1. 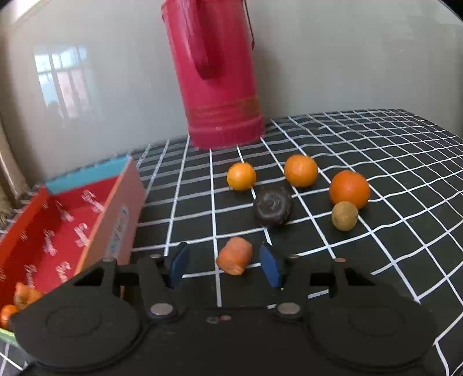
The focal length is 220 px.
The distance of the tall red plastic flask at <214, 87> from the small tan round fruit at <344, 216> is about 27 centimetres.
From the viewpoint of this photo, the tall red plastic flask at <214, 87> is 31 centimetres away.
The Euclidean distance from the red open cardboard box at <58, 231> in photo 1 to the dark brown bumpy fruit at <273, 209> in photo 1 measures 29 centimetres.
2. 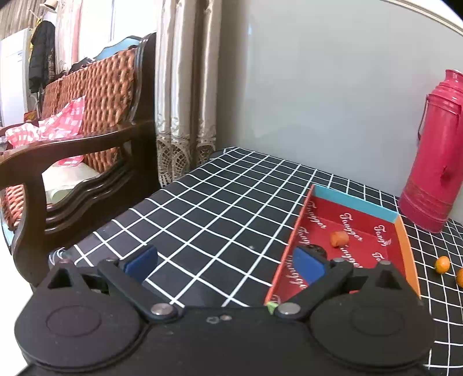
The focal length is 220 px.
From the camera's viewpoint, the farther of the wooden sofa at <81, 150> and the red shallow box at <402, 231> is the wooden sofa.
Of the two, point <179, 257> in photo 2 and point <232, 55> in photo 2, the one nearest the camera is point <179, 257> in photo 2.
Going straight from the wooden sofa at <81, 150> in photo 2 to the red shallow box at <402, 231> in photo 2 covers 71 centimetres.
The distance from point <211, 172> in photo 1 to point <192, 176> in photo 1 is 3 centimetres.
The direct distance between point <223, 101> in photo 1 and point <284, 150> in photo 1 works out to 13 centimetres.
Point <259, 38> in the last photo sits 50 centimetres from the camera.
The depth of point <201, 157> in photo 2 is 65 centimetres.
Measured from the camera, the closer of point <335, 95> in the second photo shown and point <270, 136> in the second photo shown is point <335, 95> in the second photo shown.
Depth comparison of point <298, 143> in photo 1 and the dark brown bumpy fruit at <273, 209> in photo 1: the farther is point <298, 143> in photo 1.
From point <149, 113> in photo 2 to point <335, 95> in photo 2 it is 58 centimetres.
